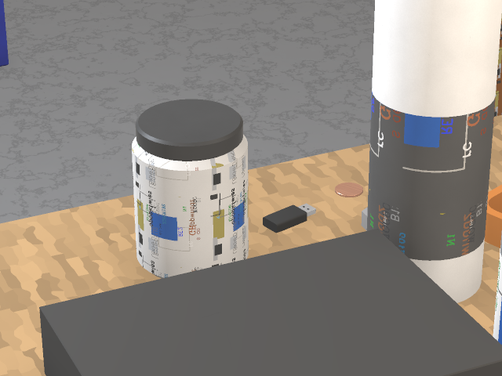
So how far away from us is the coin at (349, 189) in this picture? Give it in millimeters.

That's 1300 mm.

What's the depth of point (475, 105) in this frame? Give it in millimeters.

I'd estimate 1072 mm.

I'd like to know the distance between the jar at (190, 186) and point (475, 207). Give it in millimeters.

Looks like 207 mm.

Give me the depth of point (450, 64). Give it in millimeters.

It's about 1050 mm away.

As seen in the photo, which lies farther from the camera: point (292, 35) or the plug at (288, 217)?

Point (292, 35) sits farther back.

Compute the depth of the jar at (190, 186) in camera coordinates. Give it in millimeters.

1125 mm, roughly.

